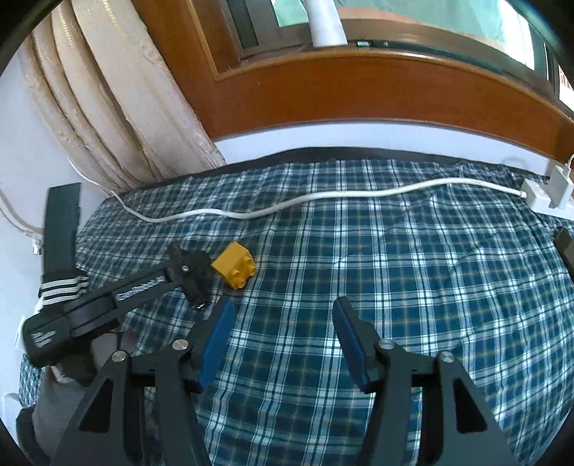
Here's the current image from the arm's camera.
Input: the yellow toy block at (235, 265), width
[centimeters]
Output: 3.5cm
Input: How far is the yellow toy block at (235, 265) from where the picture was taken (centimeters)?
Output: 18.6cm
